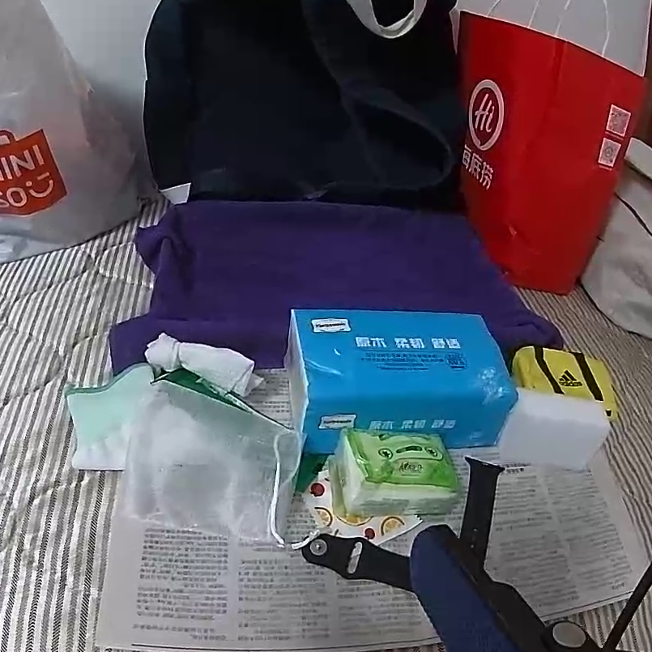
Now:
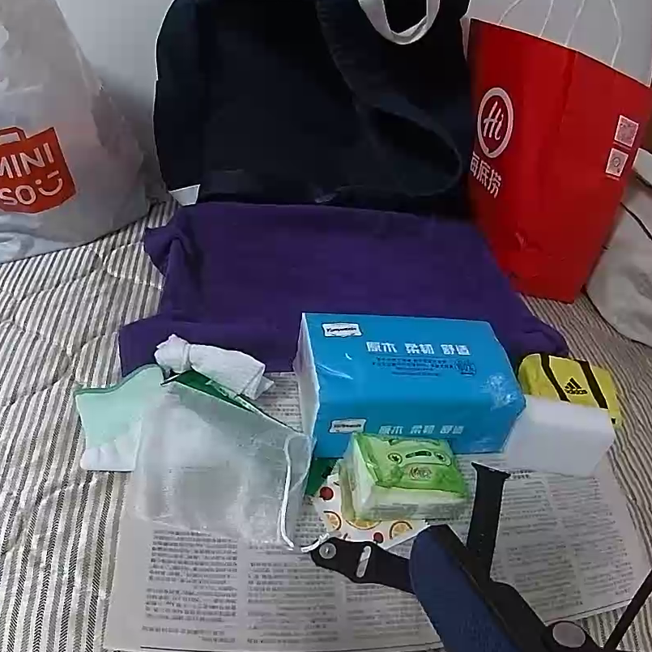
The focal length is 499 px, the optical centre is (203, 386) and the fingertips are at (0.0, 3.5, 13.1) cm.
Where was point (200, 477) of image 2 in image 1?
[190, 475]
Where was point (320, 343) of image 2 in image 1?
[309, 339]
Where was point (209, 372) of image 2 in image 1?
[199, 370]
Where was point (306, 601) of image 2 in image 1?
[297, 598]
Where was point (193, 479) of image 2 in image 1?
[183, 477]
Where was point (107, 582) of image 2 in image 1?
[98, 581]
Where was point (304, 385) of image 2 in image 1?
[294, 382]
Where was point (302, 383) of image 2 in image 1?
[292, 380]
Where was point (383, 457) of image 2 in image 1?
[373, 452]
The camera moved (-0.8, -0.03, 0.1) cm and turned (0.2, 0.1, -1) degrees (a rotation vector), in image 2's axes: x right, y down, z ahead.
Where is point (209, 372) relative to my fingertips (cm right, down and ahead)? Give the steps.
Same point in image 1: (199, 370)
Lens distortion: small
Without the rotation = (199, 370) rotated by (-0.2, -0.1, 1) degrees = (198, 372)
Parallax in x = 198 - 209 = -11 px
Pixels from centre = 198 - 203 = -5 px
Depth = (focal length · move right - pixels from centre · move ahead) / parallax = (499 · (-0.8) - (-5) · 0.1) / (-11) = (-399.2 - (-0.5)) / (-11) = -398.7 / (-11) = 36.2 cm
Right of the camera = (x - centre x) · depth / focal length = (209 - 203) · 36.2 / 499 = 0.4 cm
Down from the camera = (y - centre y) · depth / focal length = (372 - 386) · 36.2 / 499 = -1.0 cm
Offset = (right, down, depth) - fingertips = (0.4, -1.0, 36.2) - (0.0, 3.5, 13.1) = (0.4, -4.5, 23.1) cm
Between the fingers? no
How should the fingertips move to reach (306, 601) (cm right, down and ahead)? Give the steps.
Same point in image 1: (297, 598)
Lens distortion: too large to triangulate
Depth by eye ≈ 26.4 cm
Right of the camera ≈ 5.9 cm
Down from the camera ≈ 12.4 cm
Offset = (right, down, depth) - fingertips = (5.9, 12.4, 26.4) - (0.0, 3.5, 13.1) = (5.9, 8.9, 13.3) cm
Between the fingers? no
